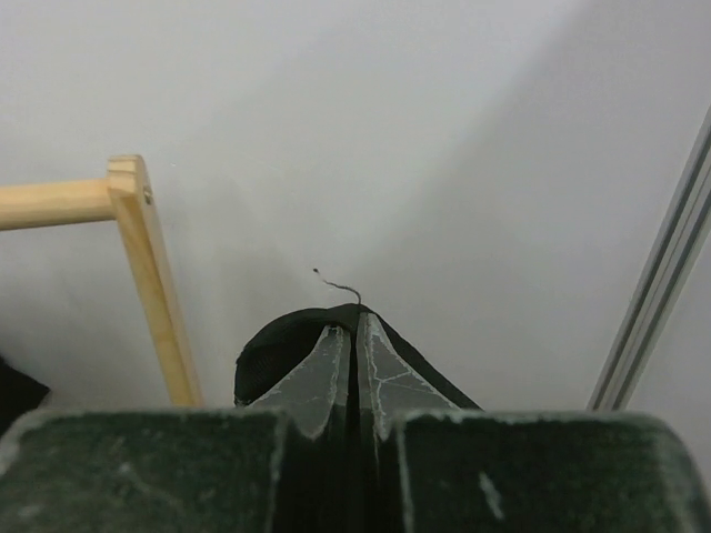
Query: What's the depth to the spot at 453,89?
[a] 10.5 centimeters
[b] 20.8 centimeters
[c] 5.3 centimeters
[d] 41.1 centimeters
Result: d
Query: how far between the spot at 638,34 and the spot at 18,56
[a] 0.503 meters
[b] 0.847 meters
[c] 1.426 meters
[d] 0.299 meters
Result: a
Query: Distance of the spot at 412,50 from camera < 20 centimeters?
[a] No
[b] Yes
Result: a
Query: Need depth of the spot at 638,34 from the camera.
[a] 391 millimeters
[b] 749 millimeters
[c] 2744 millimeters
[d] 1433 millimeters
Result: a
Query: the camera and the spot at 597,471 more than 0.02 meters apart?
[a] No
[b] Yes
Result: b
